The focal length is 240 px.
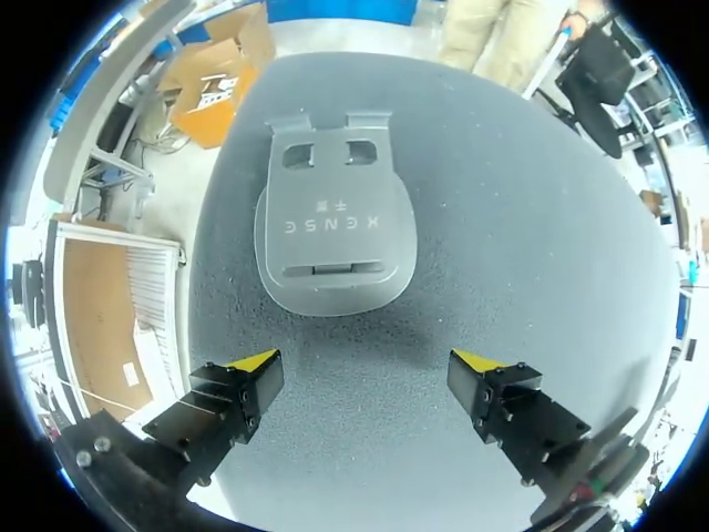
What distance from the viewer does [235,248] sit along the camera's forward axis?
0.116m

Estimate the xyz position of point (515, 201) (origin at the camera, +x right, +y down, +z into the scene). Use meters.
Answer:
(0.100, -0.049, 0.126)

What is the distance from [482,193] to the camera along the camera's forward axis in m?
0.125

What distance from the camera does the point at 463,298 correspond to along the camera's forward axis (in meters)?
0.124

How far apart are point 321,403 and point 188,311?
0.326 ft

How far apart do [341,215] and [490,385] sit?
88 mm

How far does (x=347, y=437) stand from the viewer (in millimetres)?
119

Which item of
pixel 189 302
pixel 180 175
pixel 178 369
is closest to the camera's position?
pixel 189 302

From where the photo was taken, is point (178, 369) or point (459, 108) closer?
point (459, 108)

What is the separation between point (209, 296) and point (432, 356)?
0.133m

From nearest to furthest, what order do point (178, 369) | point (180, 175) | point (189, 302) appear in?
point (189, 302) < point (178, 369) < point (180, 175)

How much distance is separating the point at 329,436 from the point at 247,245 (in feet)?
0.407

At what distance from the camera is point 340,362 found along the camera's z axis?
0.119 metres

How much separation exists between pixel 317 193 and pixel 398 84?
0.110 meters

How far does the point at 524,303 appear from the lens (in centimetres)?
12.6

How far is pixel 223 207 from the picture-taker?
0.115 meters

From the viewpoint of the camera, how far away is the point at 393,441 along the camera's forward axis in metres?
0.121

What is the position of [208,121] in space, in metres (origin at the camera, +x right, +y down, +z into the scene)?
(-0.639, -0.627, 0.638)

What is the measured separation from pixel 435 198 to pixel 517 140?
97 mm

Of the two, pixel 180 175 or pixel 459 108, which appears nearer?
pixel 459 108

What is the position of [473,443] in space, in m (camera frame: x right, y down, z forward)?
(0.080, 0.125, 0.124)

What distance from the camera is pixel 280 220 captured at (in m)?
0.097

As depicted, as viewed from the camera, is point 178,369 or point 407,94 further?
point 178,369
